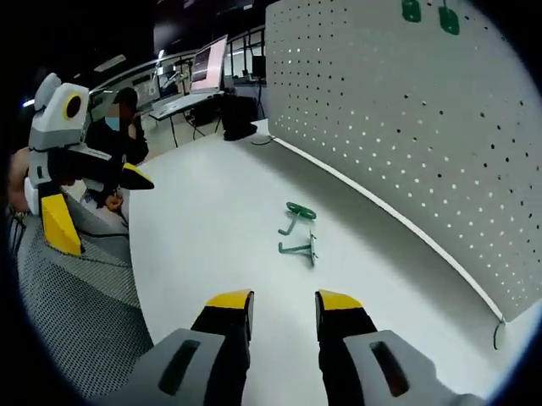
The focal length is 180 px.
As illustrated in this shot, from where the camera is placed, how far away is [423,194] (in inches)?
7.51

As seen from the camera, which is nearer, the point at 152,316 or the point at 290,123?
the point at 152,316

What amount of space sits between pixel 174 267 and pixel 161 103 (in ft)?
13.857

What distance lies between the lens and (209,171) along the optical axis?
34.2cm

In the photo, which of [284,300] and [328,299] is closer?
[328,299]

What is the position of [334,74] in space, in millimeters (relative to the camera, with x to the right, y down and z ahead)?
(84, -209, 215)

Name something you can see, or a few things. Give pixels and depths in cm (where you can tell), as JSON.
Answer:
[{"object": "seated person", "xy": [118, 135]}, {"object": "table", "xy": [195, 211], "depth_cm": 25.9}]

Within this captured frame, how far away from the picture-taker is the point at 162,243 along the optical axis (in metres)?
0.213

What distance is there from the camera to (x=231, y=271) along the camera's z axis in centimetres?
19.0

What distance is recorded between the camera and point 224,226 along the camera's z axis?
0.780 feet

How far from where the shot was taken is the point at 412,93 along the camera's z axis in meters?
0.140

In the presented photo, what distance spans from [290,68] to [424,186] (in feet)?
1.044

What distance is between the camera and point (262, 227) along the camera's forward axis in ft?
0.775

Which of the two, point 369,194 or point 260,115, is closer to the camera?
point 369,194

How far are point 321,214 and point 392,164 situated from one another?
13.0 centimetres

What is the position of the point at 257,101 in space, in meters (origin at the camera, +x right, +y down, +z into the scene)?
(-0.332, -1.459, 2.142)

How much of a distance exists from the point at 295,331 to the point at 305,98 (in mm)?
360

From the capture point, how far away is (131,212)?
258mm
